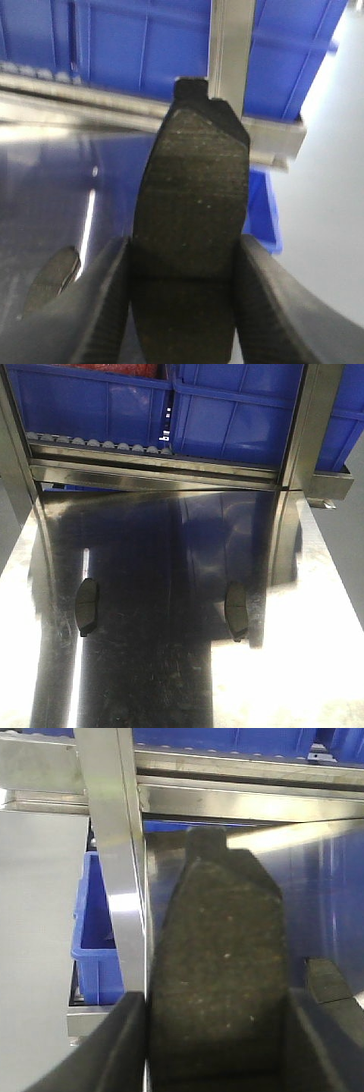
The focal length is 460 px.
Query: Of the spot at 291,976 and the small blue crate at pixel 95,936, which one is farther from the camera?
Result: The small blue crate at pixel 95,936.
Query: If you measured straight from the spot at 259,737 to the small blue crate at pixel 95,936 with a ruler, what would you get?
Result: About 520 mm.
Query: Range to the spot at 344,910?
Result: About 497 mm.
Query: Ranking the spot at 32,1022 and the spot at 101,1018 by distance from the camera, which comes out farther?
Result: The spot at 32,1022.
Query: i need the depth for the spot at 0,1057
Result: About 1260 mm.
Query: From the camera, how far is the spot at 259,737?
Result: About 708 mm.
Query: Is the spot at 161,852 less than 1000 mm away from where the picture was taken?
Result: Yep.
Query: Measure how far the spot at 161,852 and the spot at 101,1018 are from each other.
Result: About 463 mm.
